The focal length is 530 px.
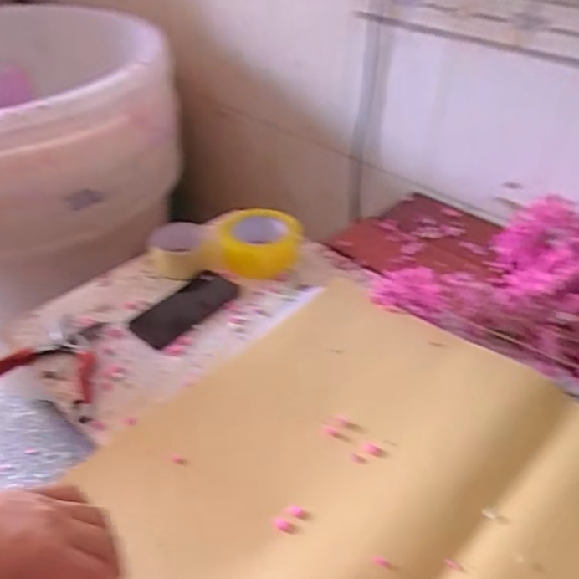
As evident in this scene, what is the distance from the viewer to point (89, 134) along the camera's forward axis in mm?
901

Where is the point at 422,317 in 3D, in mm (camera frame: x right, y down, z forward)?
(175, 42, 718)

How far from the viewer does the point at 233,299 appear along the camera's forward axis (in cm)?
78.9

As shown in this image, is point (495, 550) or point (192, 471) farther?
point (192, 471)

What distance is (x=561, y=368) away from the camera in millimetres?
658

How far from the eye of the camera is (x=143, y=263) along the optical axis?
0.83m

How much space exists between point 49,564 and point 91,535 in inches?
1.57

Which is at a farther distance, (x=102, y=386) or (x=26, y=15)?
(x=26, y=15)

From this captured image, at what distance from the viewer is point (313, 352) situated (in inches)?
25.64

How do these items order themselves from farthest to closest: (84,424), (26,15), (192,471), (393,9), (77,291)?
(26,15)
(393,9)
(77,291)
(84,424)
(192,471)

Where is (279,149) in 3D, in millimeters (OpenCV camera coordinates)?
(-27, -315, 1303)

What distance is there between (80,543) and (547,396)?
511 mm

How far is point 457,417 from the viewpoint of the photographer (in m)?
0.57

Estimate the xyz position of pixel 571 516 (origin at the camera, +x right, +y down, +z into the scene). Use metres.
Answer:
(0.264, 0.214, 0.482)

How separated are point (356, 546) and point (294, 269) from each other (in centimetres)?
45.4

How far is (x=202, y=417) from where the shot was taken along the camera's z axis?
57.1cm

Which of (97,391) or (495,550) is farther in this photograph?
(97,391)

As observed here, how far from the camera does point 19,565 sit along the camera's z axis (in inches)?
10.97

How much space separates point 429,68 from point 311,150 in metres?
0.34

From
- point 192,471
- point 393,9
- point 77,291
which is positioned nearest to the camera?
point 192,471

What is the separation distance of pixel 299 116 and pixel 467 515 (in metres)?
0.98

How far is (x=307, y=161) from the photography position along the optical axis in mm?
1275

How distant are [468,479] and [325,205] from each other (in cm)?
87.0
